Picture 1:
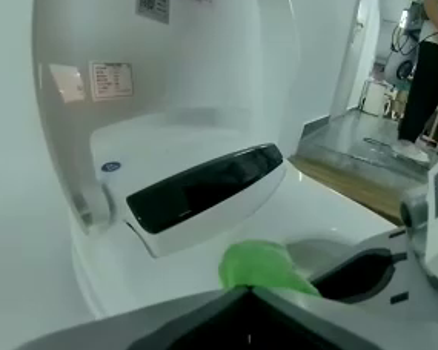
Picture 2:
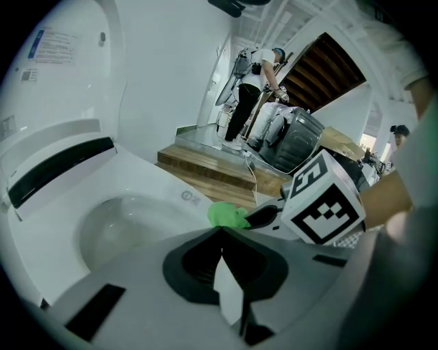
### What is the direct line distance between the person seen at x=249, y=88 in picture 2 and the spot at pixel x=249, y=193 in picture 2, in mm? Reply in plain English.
roughly 1190 mm

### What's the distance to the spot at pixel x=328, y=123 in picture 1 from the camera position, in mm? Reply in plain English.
Its depth is about 1934 mm.

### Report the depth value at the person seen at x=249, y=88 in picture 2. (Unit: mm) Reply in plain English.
The camera is 955 mm from the person seen at x=249, y=88 in picture 2.

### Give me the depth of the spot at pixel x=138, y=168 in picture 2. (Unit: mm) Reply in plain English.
Maybe 245 mm.

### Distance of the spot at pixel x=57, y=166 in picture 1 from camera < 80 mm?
no

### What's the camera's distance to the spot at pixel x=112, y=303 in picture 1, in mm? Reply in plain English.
Somewhere near 178 mm.

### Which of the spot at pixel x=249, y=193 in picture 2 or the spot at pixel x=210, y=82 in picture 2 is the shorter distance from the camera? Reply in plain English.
Pretty sure it's the spot at pixel x=249, y=193 in picture 2.

